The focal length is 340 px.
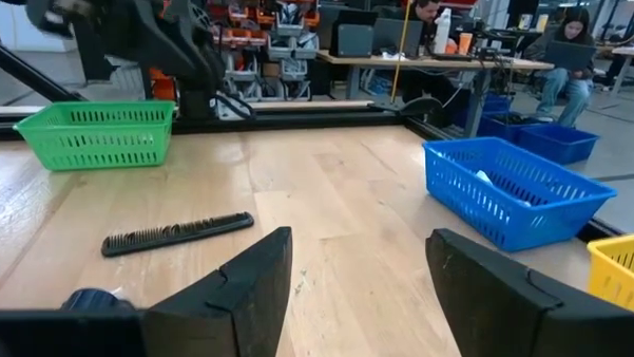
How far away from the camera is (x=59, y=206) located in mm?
343

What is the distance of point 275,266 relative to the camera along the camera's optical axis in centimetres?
8.2

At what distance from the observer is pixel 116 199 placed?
36.0 centimetres

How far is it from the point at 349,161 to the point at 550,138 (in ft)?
9.029

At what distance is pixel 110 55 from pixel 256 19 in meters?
1.821

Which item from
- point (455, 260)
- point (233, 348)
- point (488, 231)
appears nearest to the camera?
point (233, 348)

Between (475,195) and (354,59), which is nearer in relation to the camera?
(475,195)

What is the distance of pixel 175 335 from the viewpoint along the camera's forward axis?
4.1 centimetres

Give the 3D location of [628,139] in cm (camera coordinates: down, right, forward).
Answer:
(-33.9, 273.5, 290.6)

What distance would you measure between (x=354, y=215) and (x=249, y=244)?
0.111 meters

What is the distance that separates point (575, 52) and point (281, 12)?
85.10 inches

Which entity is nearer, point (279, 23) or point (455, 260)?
point (455, 260)

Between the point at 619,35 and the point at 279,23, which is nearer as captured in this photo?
the point at 279,23

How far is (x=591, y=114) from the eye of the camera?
3.618m

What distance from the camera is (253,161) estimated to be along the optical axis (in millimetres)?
463

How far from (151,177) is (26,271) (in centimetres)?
16.2

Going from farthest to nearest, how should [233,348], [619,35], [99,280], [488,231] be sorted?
1. [619,35]
2. [488,231]
3. [99,280]
4. [233,348]

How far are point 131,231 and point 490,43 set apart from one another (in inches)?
113.36

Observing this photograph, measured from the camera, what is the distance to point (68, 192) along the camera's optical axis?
14.41 inches

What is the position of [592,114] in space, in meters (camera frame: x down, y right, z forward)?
(-0.697, 3.003, 3.621)

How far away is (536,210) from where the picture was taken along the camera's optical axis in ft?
0.892

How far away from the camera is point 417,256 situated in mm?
297

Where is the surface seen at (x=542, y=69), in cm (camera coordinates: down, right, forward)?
(-77.1, 159.4, 236.1)
